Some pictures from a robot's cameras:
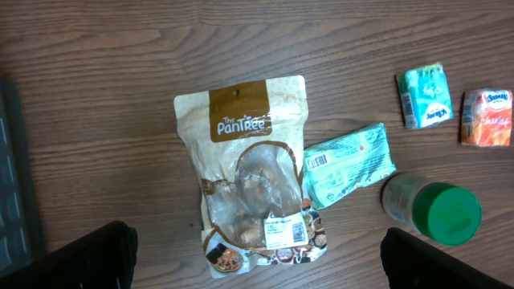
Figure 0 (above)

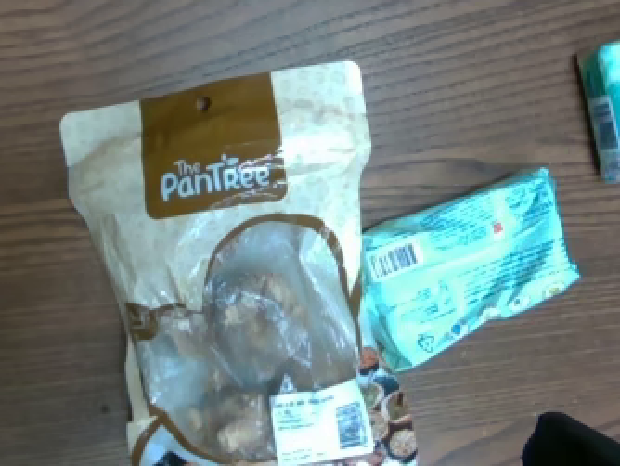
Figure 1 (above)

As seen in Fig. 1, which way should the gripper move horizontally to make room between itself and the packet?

Right

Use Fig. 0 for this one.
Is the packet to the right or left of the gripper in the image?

Right

